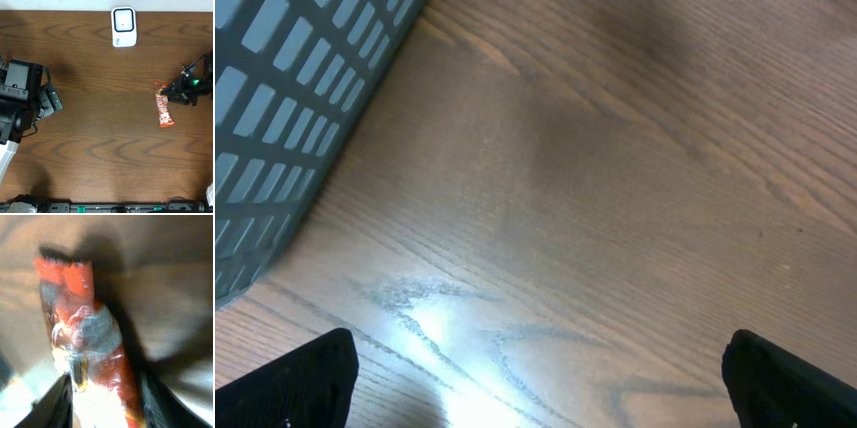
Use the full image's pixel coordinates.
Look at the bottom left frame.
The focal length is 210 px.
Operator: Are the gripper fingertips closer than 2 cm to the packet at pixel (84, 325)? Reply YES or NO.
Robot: NO
